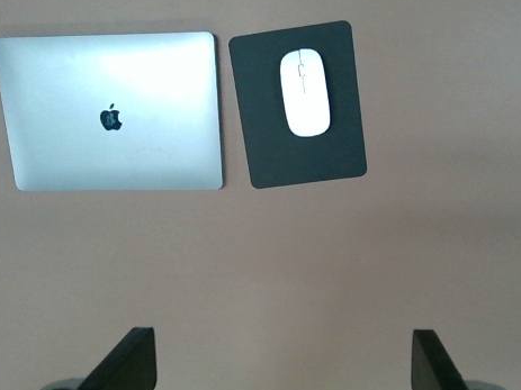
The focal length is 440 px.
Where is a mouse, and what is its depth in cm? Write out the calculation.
Location: (303, 81)
Endpoints: (298, 50), (311, 137)
Span in pixels = √((311 − 298)² + (137 − 50)²) = 88 px
True span ≈ 11.4 cm
Depth = focal length × true span / span in pixels = 440 × 11.4 / 88 = 57.0 cm
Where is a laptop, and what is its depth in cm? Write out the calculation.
Location: (110, 111)
Endpoints: (4, 116), (218, 110)
Span in pixels = √((218 − 4)² + (116 − 110)²) = 214 px
True span ≈ 30.4 cm
Depth = focal length × true span / span in pixels = 440 × 30.4 / 214 = 62.5 cm
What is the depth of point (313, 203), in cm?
61.8
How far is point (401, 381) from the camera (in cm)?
66.7
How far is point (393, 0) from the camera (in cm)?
56.0
